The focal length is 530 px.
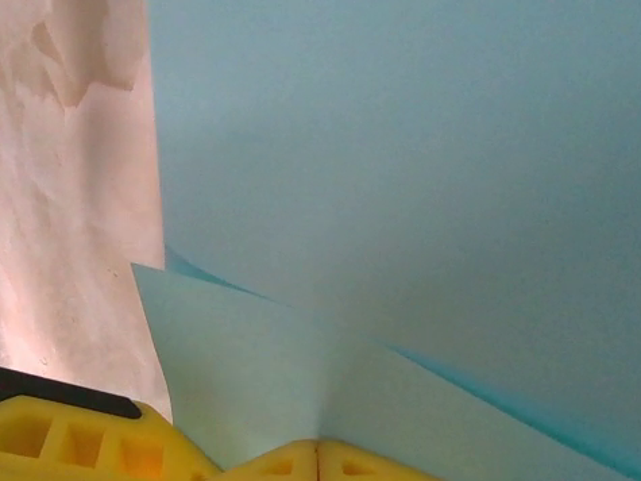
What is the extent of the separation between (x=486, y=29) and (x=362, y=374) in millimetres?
50

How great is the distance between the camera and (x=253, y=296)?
0.094 metres

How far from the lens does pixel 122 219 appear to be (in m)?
0.122

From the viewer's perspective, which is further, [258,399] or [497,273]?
[258,399]

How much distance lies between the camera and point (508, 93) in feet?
0.184

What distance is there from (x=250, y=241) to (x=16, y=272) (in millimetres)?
140

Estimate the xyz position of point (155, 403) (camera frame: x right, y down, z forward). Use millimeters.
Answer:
(-43, 43, 136)

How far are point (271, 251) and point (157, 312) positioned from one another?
4.6cm

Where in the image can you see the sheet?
(448, 141)

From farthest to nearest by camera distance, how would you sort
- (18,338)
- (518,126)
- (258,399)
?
(18,338) → (258,399) → (518,126)

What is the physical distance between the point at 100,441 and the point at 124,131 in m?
0.066

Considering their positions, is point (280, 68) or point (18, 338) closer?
point (280, 68)

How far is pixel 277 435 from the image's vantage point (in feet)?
0.325

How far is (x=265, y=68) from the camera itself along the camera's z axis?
79mm

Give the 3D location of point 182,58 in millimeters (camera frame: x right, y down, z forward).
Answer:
(-24, -31, 93)

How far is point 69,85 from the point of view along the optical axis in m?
0.124

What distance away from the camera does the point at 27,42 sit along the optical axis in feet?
0.441

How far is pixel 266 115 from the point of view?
8.2 centimetres
